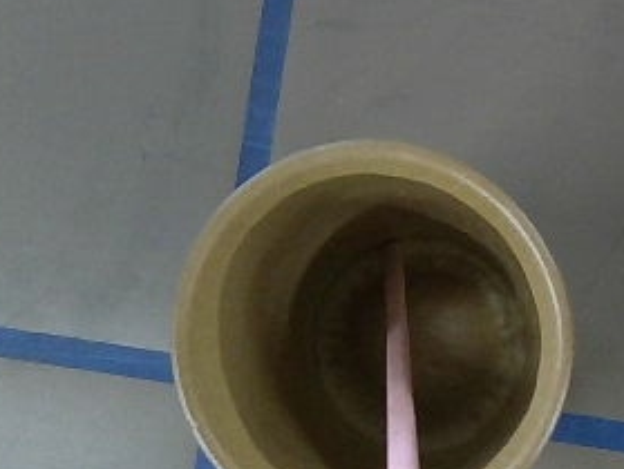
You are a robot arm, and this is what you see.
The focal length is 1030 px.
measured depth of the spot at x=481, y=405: 31.5 centimetres
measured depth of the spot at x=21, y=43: 37.4 centimetres
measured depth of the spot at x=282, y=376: 27.7 centimetres
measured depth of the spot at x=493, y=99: 34.0 centimetres
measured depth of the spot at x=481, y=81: 34.1 centimetres
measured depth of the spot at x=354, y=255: 31.6 centimetres
